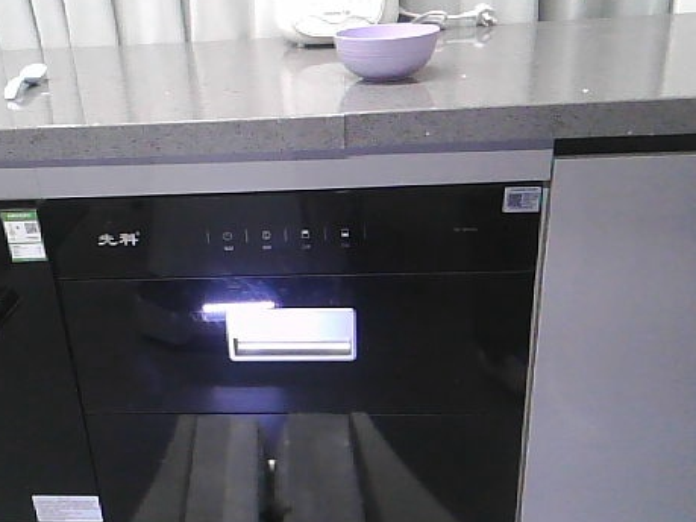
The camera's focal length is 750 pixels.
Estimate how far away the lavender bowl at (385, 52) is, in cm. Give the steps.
True size ≈ 11.6 cm
Edge pixels: (337, 52), (431, 52)
Apparent size = 431 - 337 = 94 px
Depth = focal length · true size / apparent size = 750 · 11.6 / 94 = 92.6 cm
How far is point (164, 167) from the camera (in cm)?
87.5
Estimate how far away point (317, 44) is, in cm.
126.5
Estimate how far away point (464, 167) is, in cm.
84.4
